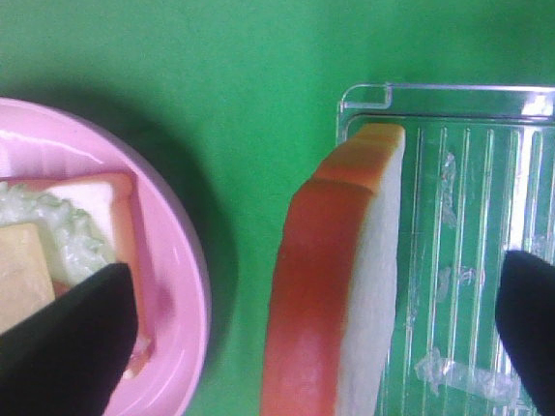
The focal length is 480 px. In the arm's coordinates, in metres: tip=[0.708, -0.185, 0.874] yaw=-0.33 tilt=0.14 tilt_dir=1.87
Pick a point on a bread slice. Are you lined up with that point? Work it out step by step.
Bread slice: pixel (332, 314)
Spot straight below the gripper: (310, 292)
Gap right in the picture ≈ 0.005 m
Gap up in the picture ≈ -0.002 m
Picture right, in the arm's axes = (cos(yaw), sin(yaw)) = (cos(-0.33), sin(-0.33)) = (0.946, -0.324)
Picture up, in the arm's axes = (-sin(yaw), cos(yaw)) = (0.324, 0.946)
Move = gap right × picture right + gap up × picture up = 0.005 × (0.946, -0.324) + (-0.002) × (0.324, 0.946) = (0.004, -0.004) m
Target = tip + move = (0.708, -0.185) + (0.004, -0.004) = (0.712, -0.189) m
Distance to move = √(0.004² + (-0.004)²) = 0.006 m
Lined up (within 0.02 m)? 0.006 < 0.02, so yes
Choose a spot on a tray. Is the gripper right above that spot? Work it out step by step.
Tray: pixel (512, 166)
Spot straight below the gripper: (310, 292)
Gap right in the picture ≈ 0.091 m
Gap up in the picture ≈ 0.003 m
Picture right, in the arm's axes = (cos(yaw), sin(yaw)) = (cos(-0.33), sin(-0.33)) = (0.946, -0.324)
Picture up, in the arm's axes = (-sin(yaw), cos(yaw)) = (0.324, 0.946)
Move = gap right × picture right + gap up × picture up = 0.091 × (0.946, -0.324) + 0.003 × (0.324, 0.946) = (0.087, -0.027) m
Target = tip + move = (0.708, -0.185) + (0.087, -0.027) = (0.795, -0.212) m
Distance to move = √(0.087² + (-0.027)²) = 0.091 m
Lined up (within 0.02 m)? 0.091 ≥ 0.02, so no
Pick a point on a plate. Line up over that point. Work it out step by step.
Plate: pixel (45, 142)
Spot straight below the gripper: (310, 292)
Gap right in the picture ≈ -0.147 m
Gap up in the picture ≈ 0.006 m
Picture right, in the arm's axes = (cos(yaw), sin(yaw)) = (cos(-0.33), sin(-0.33)) = (0.946, -0.324)
Picture up, in the arm's axes = (-sin(yaw), cos(yaw)) = (0.324, 0.946)
Move = gap right × picture right + gap up × picture up = -0.147 × (0.946, -0.324) + 0.006 × (0.324, 0.946) = (-0.137, 0.053) m
Target = tip + move = (0.708, -0.185) + (-0.137, 0.053) = (0.571, -0.132) m
Distance to move = √((-0.137)² + 0.053²) = 0.147 m
Lined up already (within 0.02 m)? 0.147 ≥ 0.02, so no
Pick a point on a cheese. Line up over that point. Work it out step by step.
Cheese: pixel (26, 290)
Spot straight below the gripper: (310, 292)
Gap right in the picture ≈ -0.143 m
Gap up in the picture ≈ -0.060 m
Picture right, in the arm's axes = (cos(yaw), sin(yaw)) = (cos(-0.33), sin(-0.33)) = (0.946, -0.324)
Picture up, in the arm's axes = (-sin(yaw), cos(yaw)) = (0.324, 0.946)
Move = gap right × picture right + gap up × picture up = -0.143 × (0.946, -0.324) + (-0.060) × (0.324, 0.946) = (-0.155, -0.010) m
Target = tip + move = (0.708, -0.185) + (-0.155, -0.010) = (0.553, -0.195) m
Distance to move = √((-0.155)² + (-0.010)²) = 0.155 m
Lined up already (within 0.02 m)? 0.155 ≥ 0.02, so no
